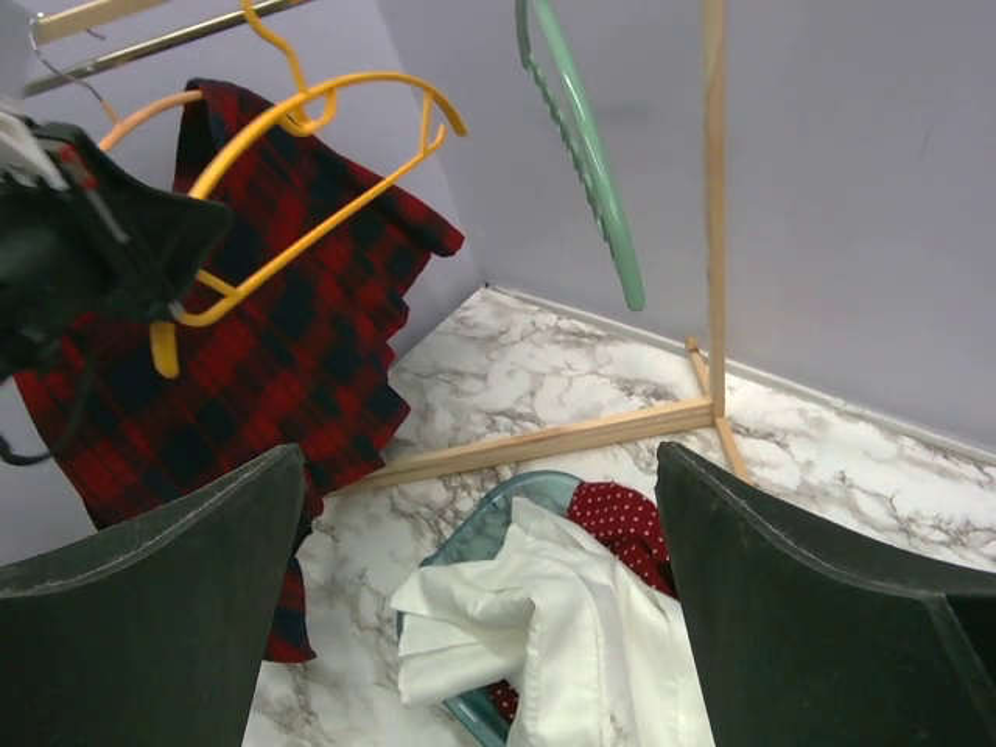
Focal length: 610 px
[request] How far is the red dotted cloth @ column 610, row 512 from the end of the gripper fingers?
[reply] Roughly 44.1 cm.
